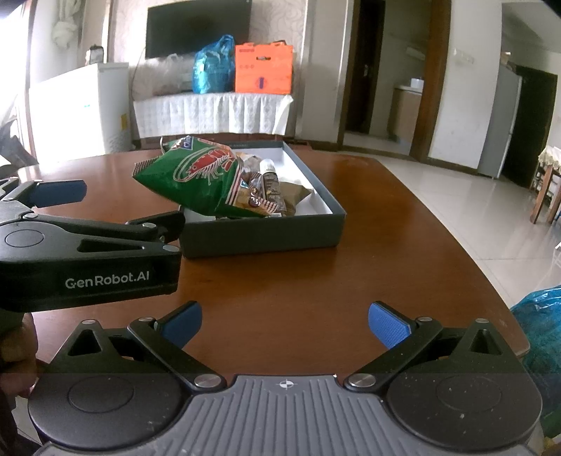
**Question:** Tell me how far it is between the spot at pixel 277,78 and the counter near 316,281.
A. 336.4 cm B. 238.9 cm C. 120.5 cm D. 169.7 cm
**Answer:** D. 169.7 cm

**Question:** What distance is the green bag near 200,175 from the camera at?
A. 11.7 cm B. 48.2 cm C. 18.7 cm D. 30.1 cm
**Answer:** C. 18.7 cm

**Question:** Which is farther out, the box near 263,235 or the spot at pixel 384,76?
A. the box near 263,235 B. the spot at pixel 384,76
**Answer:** B. the spot at pixel 384,76

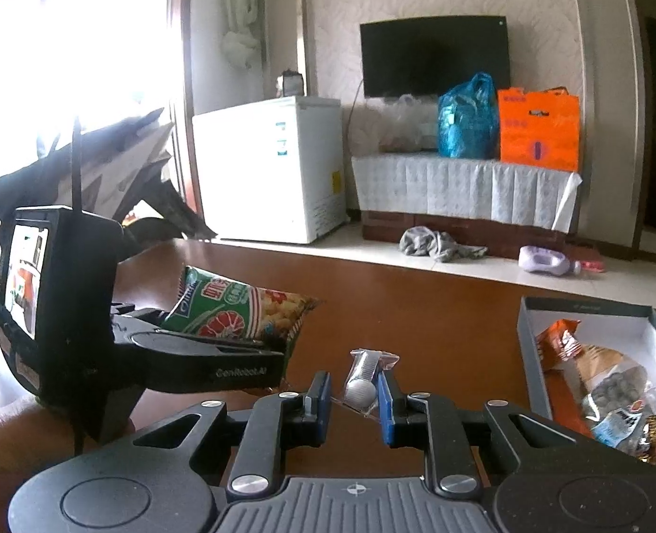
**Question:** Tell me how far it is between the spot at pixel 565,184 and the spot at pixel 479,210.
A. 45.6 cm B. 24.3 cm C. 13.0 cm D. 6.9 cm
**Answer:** A. 45.6 cm

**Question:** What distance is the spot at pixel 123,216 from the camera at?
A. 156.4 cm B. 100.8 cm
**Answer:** B. 100.8 cm

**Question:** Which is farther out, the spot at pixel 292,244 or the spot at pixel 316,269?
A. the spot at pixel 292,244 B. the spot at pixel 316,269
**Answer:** A. the spot at pixel 292,244

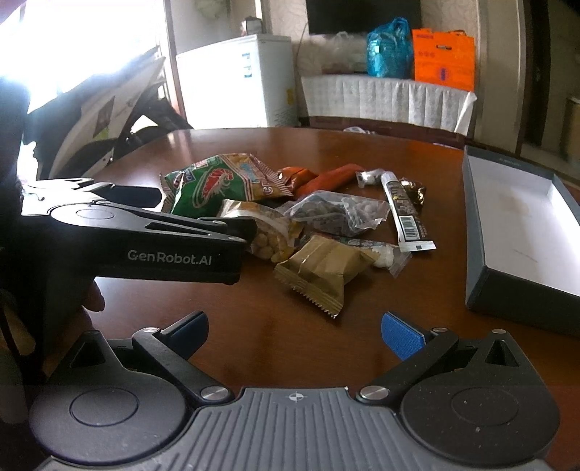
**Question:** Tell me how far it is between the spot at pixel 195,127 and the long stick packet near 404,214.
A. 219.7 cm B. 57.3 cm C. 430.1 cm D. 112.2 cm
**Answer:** A. 219.7 cm

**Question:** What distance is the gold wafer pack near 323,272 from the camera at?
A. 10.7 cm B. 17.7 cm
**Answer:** B. 17.7 cm

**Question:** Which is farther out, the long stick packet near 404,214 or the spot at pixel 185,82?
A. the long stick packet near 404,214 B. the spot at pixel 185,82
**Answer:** B. the spot at pixel 185,82

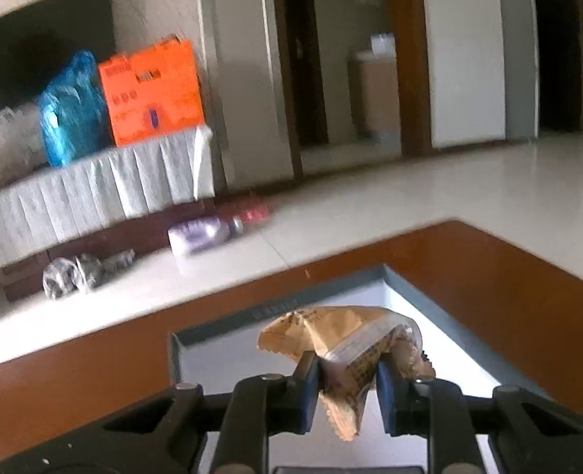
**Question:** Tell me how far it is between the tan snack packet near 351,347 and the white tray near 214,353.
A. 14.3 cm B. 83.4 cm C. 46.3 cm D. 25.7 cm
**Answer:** A. 14.3 cm

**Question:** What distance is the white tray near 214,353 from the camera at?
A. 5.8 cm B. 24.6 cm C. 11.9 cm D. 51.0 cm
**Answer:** B. 24.6 cm

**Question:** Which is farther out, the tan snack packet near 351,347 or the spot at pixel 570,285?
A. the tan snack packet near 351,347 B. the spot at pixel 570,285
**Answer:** B. the spot at pixel 570,285

